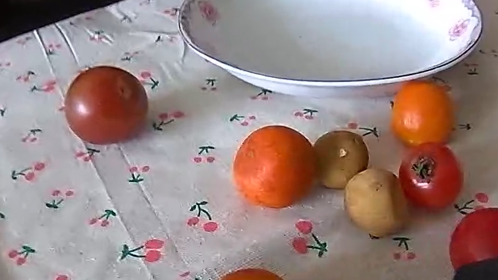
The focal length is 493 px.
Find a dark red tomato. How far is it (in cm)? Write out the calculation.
Pixel: (107, 103)
Edges: (63, 105), (148, 105)
Span in pixels = 148 − 63 = 85 px
True span ≈ 4.2 cm
Distance = focal length × true span ÷ span in pixels = 493 × 4.2 ÷ 85 = 24.4 cm
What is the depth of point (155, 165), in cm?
23.4
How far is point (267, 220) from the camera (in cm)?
20.3
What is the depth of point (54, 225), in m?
0.210
